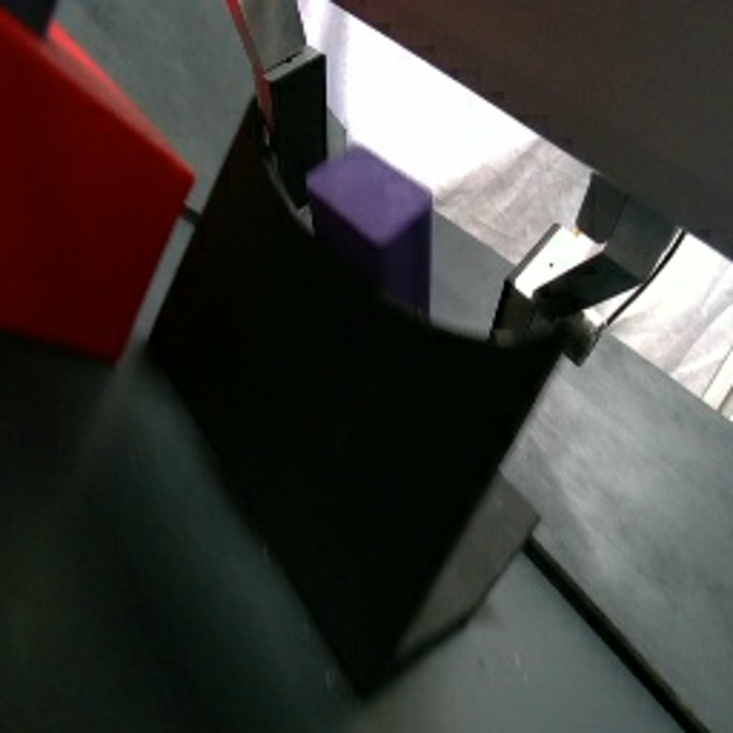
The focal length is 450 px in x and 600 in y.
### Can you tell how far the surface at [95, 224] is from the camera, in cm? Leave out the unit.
11.3

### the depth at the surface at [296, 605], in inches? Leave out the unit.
4.2

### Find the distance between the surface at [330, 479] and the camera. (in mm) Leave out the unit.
115

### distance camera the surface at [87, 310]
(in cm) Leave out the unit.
12.1

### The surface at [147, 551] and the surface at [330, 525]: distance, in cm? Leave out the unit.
4.3

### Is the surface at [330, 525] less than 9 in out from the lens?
Yes.

